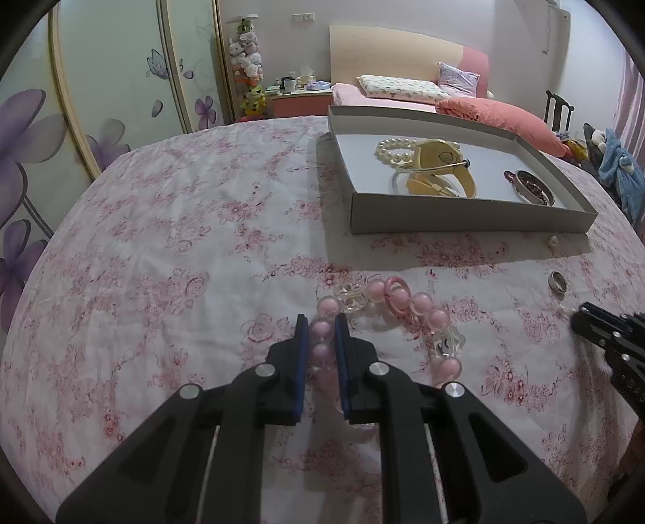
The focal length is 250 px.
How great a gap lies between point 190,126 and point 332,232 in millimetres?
1493

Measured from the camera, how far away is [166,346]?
0.389 feet

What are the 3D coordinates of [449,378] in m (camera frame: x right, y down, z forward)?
(0.064, 0.059, 0.104)

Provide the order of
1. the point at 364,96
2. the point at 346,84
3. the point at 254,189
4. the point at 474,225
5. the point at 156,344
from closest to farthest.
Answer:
the point at 156,344, the point at 474,225, the point at 254,189, the point at 364,96, the point at 346,84

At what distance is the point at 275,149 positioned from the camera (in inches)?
10.32

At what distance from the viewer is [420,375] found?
0.11 m

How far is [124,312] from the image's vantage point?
0.429 feet

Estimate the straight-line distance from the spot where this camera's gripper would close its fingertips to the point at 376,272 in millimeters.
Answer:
49

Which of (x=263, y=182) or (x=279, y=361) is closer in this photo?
(x=279, y=361)

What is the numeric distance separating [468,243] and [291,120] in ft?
1.00

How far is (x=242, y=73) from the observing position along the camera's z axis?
1.42 metres

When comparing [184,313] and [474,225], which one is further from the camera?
[474,225]

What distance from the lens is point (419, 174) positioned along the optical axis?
18.2cm

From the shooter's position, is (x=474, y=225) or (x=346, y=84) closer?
(x=474, y=225)

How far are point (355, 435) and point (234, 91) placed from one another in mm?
2236

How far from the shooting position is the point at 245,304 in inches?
5.41

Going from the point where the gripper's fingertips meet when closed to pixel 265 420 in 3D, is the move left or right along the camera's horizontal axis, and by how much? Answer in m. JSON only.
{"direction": "left", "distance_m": 0.017}

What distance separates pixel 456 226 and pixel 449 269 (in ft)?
0.13

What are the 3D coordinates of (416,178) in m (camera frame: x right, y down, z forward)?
(0.076, -0.068, 0.181)

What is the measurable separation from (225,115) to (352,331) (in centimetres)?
216.2

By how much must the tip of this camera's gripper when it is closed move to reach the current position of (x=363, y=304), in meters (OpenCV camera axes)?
(0.023, -0.012, 0.002)

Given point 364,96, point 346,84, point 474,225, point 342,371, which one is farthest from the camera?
point 346,84

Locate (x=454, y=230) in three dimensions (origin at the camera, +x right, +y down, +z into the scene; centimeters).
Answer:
(10.1, -2.5, 16.9)

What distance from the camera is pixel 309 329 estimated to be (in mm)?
120

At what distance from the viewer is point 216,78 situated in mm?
1398

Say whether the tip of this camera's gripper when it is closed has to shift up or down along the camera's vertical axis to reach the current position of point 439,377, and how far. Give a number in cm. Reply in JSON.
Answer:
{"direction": "down", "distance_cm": 2.3}

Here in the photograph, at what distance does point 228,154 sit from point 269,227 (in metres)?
0.15
